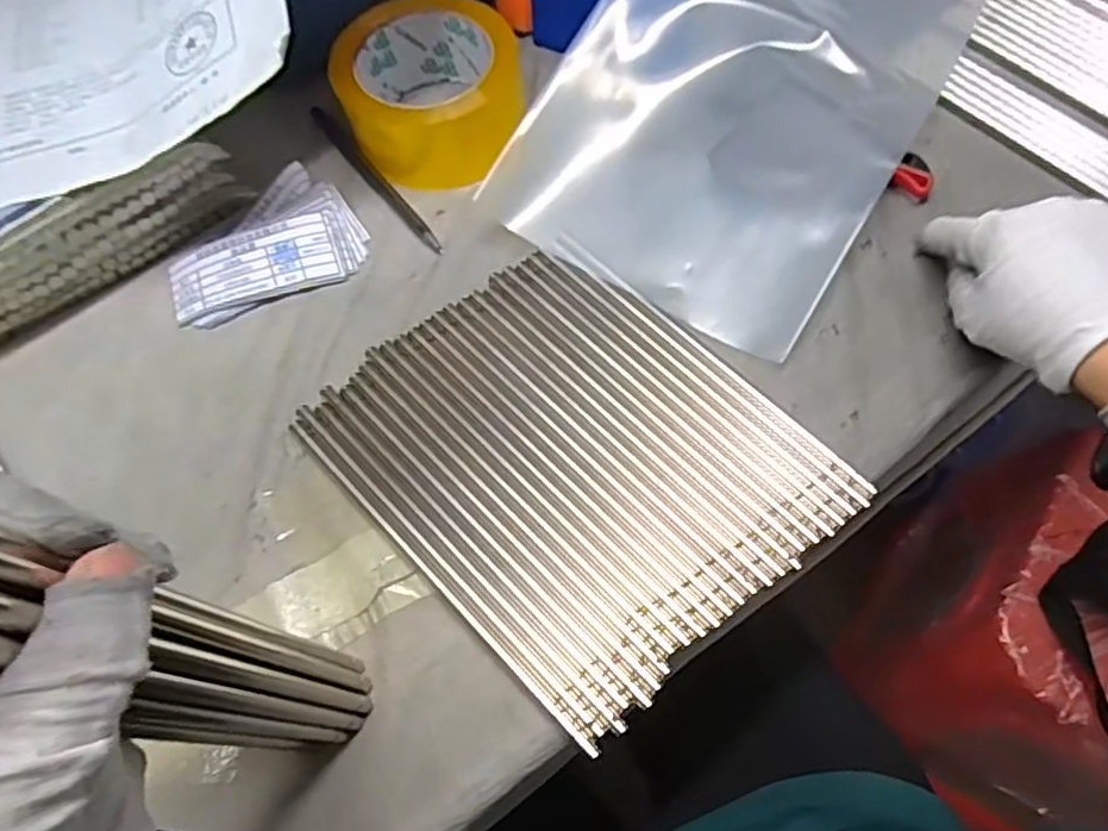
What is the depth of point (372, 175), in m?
0.440
